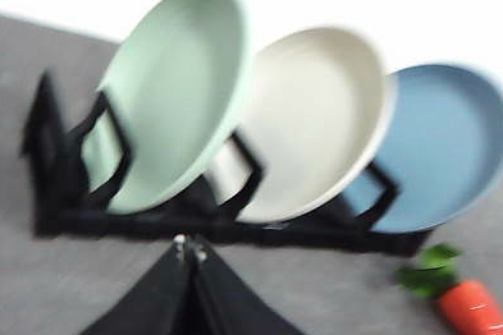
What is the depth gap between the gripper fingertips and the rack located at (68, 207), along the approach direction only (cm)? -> 28.1 cm ahead.
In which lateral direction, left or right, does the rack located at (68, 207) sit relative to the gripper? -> Should be left.
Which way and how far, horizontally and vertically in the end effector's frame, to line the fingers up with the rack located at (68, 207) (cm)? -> It's 9.3 cm left and 13.3 cm down in the gripper's frame.
